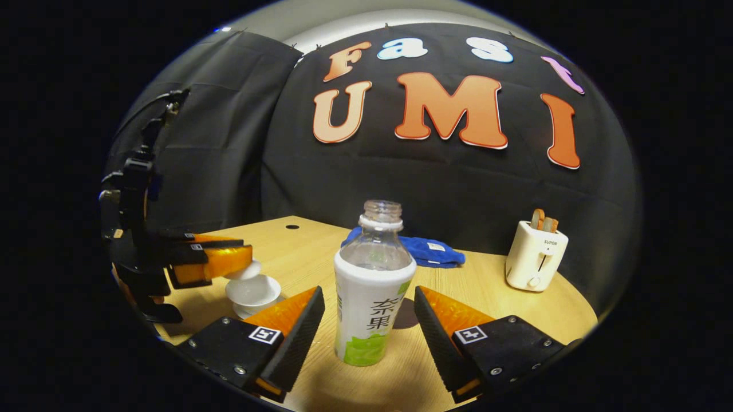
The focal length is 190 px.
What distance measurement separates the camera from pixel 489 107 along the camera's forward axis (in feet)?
1.315

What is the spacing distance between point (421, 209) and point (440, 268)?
232 mm

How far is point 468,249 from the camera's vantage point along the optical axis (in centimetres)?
57.1

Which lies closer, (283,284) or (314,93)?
(283,284)

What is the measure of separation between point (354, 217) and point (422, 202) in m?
0.271

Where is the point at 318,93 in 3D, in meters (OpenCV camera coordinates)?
(-0.239, -0.647, 0.695)

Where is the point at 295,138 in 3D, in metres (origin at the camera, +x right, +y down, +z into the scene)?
(-0.355, -0.400, 0.782)

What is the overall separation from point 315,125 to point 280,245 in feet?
1.995

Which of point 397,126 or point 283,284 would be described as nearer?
point 283,284

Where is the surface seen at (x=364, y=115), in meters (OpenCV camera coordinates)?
(-0.013, -0.418, 0.623)

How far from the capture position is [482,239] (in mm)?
545

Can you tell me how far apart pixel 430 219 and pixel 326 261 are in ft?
1.220

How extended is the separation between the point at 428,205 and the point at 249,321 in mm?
592

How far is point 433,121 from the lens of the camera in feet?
1.669

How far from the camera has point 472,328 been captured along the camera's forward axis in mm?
68

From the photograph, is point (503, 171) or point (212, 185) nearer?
point (503, 171)

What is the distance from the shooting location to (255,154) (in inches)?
32.10

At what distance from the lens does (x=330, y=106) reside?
68.3 cm

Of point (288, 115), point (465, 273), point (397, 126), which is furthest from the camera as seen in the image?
point (288, 115)

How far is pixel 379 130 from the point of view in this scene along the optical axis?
60.6cm

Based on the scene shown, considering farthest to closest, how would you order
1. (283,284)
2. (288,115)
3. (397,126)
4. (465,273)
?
(288,115) > (397,126) > (465,273) > (283,284)

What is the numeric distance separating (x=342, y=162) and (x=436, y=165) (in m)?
0.361

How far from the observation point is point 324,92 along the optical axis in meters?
0.683
